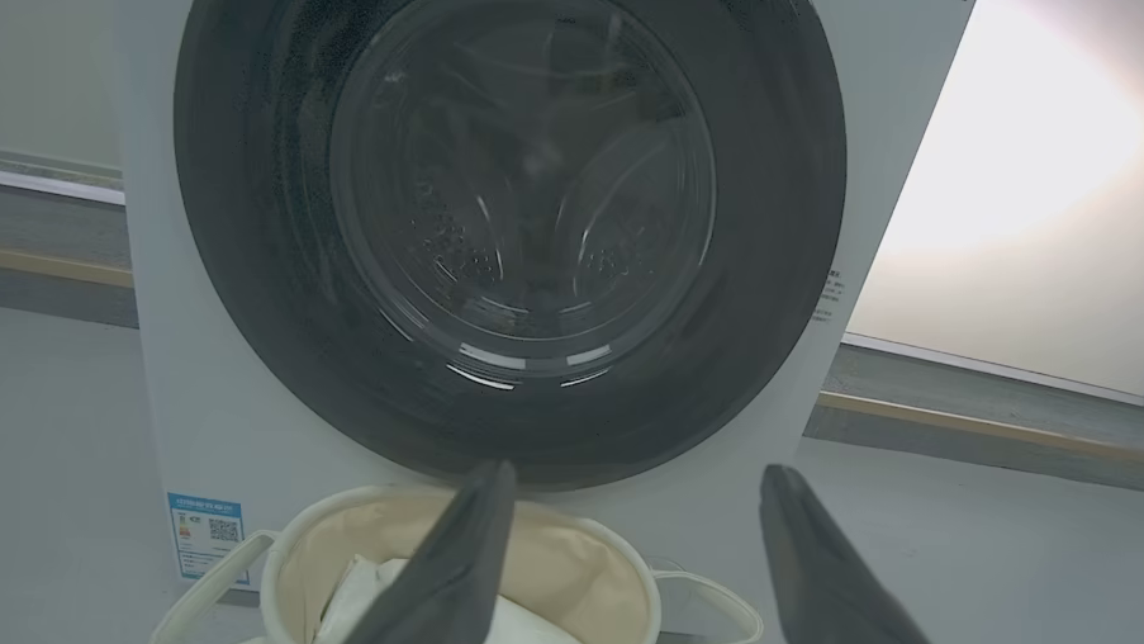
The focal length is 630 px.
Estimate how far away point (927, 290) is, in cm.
163.3
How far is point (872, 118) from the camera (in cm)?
48.2
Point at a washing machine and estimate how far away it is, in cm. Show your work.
Position in the image: (512, 188)
Opposite edges: (136, 285), (860, 285)
Size in the image = 860 - 136 = 724 px
Physical size: about 59.9 cm
Distance = focal length * physical size / size in the image = 630 * 59.9 / 724 = 52.1 cm
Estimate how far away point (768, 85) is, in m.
0.45
